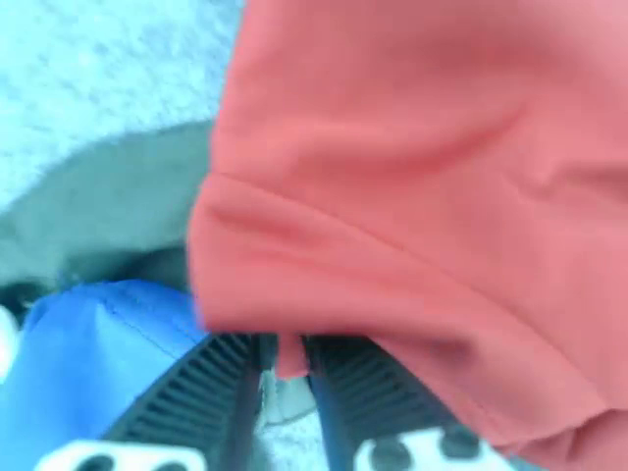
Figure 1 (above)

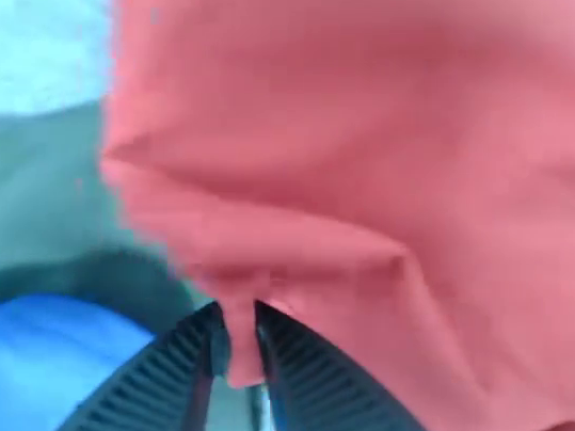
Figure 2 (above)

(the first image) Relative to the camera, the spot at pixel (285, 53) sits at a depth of thirteen centimetres.
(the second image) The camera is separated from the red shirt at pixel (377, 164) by fourteen centimetres.
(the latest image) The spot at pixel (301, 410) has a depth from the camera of nine centimetres.
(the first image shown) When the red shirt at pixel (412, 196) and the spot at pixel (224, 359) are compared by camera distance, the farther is the red shirt at pixel (412, 196).
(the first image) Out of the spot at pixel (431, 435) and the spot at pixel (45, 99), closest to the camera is the spot at pixel (431, 435).
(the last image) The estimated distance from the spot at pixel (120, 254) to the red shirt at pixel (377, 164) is eight centimetres.
